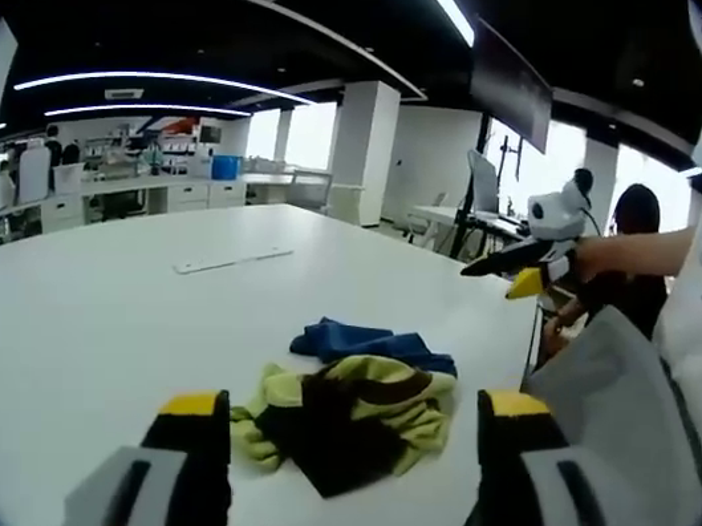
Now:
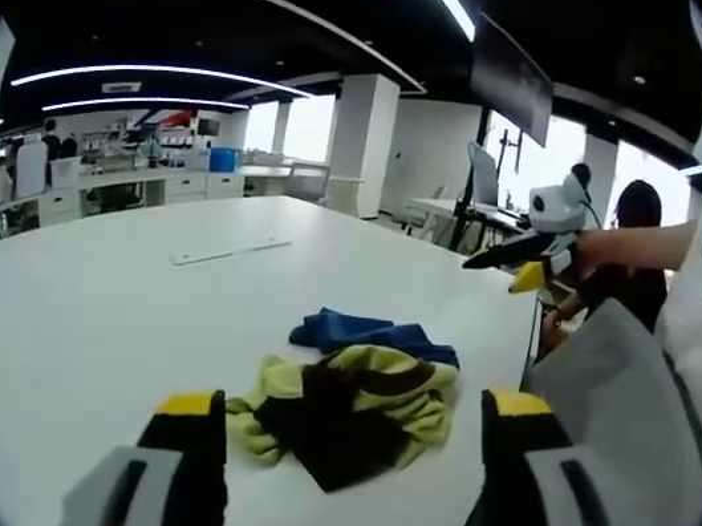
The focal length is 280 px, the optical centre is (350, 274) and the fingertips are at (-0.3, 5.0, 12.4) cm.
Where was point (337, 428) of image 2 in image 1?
[335, 436]
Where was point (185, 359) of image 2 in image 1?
[187, 366]
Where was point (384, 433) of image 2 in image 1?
[381, 441]
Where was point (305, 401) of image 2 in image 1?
[305, 410]
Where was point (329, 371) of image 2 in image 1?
[327, 381]
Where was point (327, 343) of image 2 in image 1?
[327, 352]
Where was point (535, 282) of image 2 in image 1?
[533, 288]
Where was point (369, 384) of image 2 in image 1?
[367, 393]
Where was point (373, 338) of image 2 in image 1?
[371, 348]
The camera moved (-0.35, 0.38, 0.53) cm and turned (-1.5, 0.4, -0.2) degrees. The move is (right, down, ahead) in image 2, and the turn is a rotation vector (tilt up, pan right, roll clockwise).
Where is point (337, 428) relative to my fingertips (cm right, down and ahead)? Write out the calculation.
In image 1: (335, 436)
Lens distortion: too large to triangulate
Depth ~ 20.1 cm
Right of the camera ~ -1.1 cm
Down from the camera ~ 12.4 cm
Offset = (right, down, depth) - fingertips = (-1.1, 12.4, 20.1) - (-0.3, 5.0, 12.4) = (-0.8, 7.4, 7.7) cm
Would closing now pinch that exact spot? no
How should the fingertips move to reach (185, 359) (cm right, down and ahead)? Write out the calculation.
In image 1: (187, 366)
Lens distortion: too large to triangulate
Depth ~ 26.2 cm
Right of the camera ~ -18.4 cm
Down from the camera ~ 9.4 cm
Offset = (right, down, depth) - fingertips = (-18.4, 9.4, 26.2) - (-0.3, 5.0, 12.4) = (-18.1, 4.4, 13.8) cm
Would closing now pinch that exact spot? no
